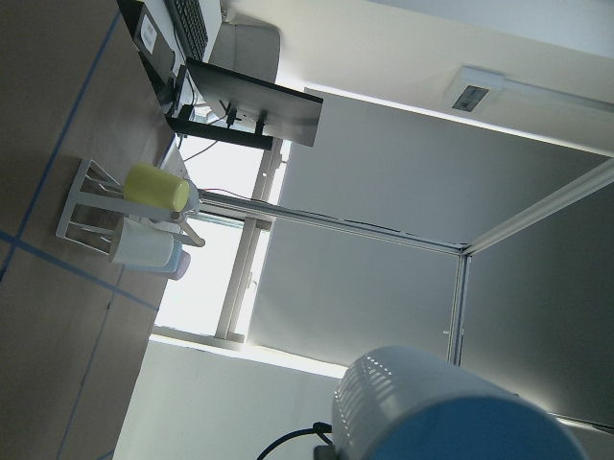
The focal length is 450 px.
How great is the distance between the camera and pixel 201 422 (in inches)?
89.38

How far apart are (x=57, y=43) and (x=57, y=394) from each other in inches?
23.15

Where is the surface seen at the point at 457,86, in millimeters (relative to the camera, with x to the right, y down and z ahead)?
(848, -828, 2527)

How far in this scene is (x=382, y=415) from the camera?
242mm

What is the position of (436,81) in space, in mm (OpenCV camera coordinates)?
(759, -891, 2634)

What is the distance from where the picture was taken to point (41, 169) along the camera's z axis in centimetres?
60.2

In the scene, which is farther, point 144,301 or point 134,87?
point 144,301

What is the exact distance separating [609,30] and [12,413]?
2.794 m

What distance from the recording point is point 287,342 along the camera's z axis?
2505 mm

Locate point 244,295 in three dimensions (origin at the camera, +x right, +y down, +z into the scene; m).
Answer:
(-0.391, 0.390, 2.754)

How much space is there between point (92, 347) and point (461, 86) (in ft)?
7.619

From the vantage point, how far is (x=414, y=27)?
87.97 inches

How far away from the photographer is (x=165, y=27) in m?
1.162

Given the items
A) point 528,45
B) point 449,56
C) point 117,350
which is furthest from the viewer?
point 449,56

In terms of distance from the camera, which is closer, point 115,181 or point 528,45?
point 115,181

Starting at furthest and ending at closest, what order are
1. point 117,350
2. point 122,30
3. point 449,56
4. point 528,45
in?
point 449,56
point 528,45
point 117,350
point 122,30

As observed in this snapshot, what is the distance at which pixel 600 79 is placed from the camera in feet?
7.685

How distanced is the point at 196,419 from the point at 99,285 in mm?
1646

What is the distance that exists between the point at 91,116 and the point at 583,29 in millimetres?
2412

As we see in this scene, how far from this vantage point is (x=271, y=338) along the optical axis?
2.508 m

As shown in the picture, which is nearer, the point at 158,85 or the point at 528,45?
the point at 158,85

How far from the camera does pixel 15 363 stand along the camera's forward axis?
63.9 cm

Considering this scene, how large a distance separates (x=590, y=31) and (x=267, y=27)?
1646 mm
